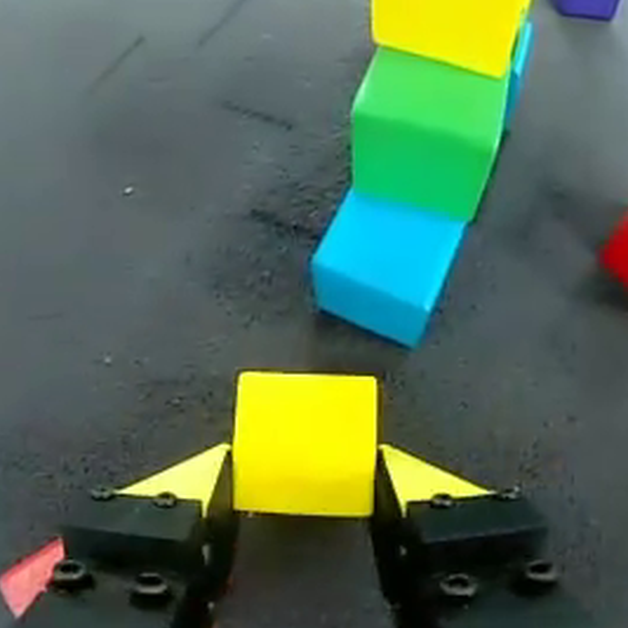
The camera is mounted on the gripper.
To touch the yellow cube at <304, 429> and then the green cube at <429, 118>, should the gripper travel to the right or left?
Answer: right
If a spotlight sweeping sideways lit the green cube at <429, 118> first and then the yellow cube at <304, 429>, which way was it moving, left or right?
Answer: left
